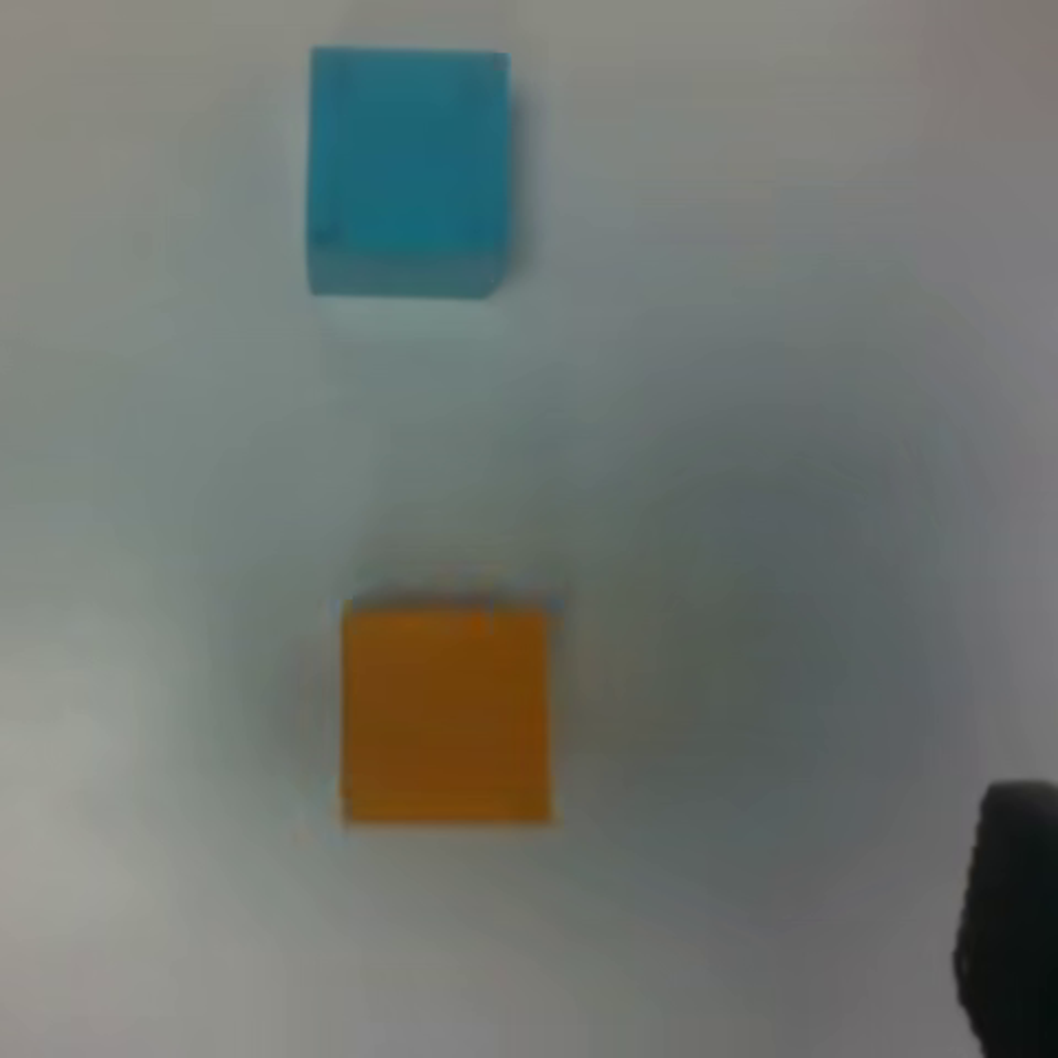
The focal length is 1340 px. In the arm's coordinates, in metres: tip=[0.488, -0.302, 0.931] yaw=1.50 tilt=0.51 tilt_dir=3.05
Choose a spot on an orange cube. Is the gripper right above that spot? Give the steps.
Orange cube: pixel (446, 710)
Spot straight below the gripper: (338, 773)
Error right in the image ≈ 0.020 m
Error up in the image ≈ 0.011 m
Image right, in the arm's axes = (cos(yaw), sin(yaw)) = (cos(1.50), sin(1.50)) = (0.071, 0.997)
Image up, in the arm's axes = (-sin(yaw), cos(yaw)) = (-0.997, 0.071)
Move = error right · image right + error up · image up = 0.020 · (0.071, 0.997) + 0.011 · (-0.997, 0.071) = (-0.010, 0.021) m
Goal = tip + move = (0.488, -0.302) + (-0.010, 0.021) = (0.478, -0.281) m
Distance to move = √((-0.010)² + 0.021²) = 0.023 m
Lined up (within 0.02 m)? 0.023 ≥ 0.02, so no
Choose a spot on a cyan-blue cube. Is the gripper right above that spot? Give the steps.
Cyan-blue cube: pixel (408, 168)
Spot straight below the gripper: (338, 773)
Error right in the image ≈ 0.013 m
Error up in the image ≈ 0.114 m
Image right, in the arm's axes = (cos(yaw), sin(yaw)) = (cos(1.50), sin(1.50)) = (0.071, 0.997)
Image up, in the arm's axes = (-sin(yaw), cos(yaw)) = (-0.997, 0.071)
Move = error right · image right + error up · image up = 0.013 · (0.071, 0.997) + 0.114 · (-0.997, 0.071) = (-0.113, 0.021) m
Goal = tip + move = (0.488, -0.302) + (-0.113, 0.021) = (0.375, -0.281) m
Distance to move = √((-0.113)² + 0.021²) = 0.115 m
Lined up (within 0.02 m)? 0.115 ≥ 0.02, so no
